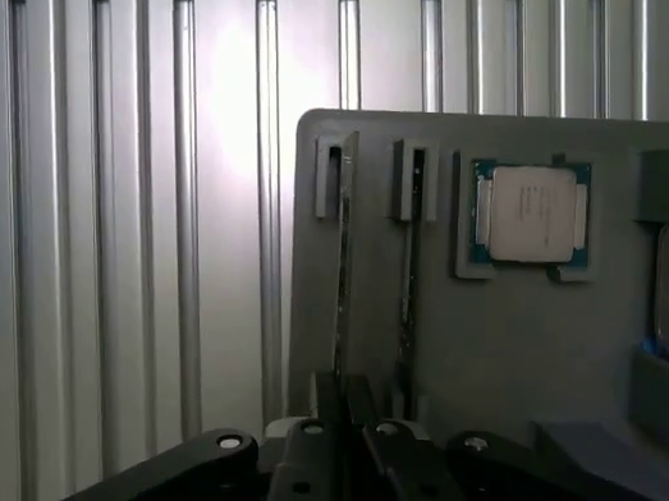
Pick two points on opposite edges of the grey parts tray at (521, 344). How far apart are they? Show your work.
Actual size: about 16.9 cm
Edge pixels: (293, 272), (651, 286)
Apparent size = sqrt((651 - 293)^2 + (286 - 272)^2) = 358 px
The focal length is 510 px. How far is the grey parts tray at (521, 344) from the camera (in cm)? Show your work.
Distance from the camera = focal length * actual size / apparent size = 510 * 16.9 / 358 = 24.1 cm
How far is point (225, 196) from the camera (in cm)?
24.3
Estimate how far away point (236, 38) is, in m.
0.242
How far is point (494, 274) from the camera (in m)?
0.224
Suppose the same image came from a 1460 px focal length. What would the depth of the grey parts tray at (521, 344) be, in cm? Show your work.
Distance from the camera = focal length * actual size / apparent size = 1460 * 16.9 / 358 = 68.9 cm
